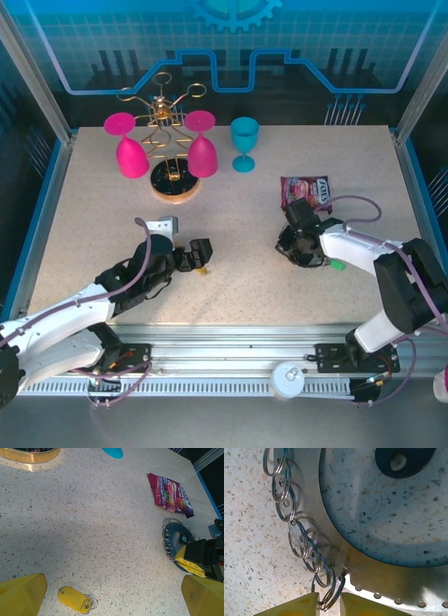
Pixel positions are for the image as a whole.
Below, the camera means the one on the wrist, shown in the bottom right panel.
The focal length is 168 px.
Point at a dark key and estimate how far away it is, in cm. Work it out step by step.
Position in the image: (405, 452)
Opposite edges: (375, 456), (432, 456)
Size in the image = 432 − 375 = 57 px
True size ≈ 2.2 cm
Depth = focal length × true size / size in the image = 168 × 2.2 / 57 = 6.5 cm
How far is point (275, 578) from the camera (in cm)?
12.7
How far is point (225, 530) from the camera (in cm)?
13.0
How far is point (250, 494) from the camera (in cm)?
11.0
